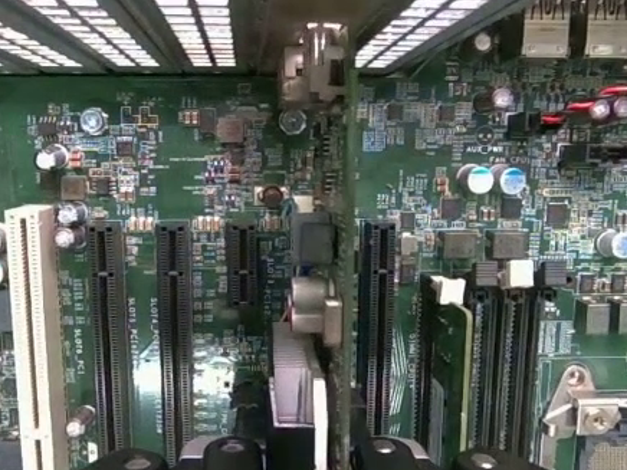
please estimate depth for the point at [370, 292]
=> 17.1 centimeters
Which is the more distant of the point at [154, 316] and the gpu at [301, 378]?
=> the point at [154, 316]
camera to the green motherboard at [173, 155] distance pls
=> 16.6 centimeters
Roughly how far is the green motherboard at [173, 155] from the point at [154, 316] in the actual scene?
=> 5.0 centimeters
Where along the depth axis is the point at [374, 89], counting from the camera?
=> 17.1 centimeters
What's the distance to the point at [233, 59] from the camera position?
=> 14.3 centimeters
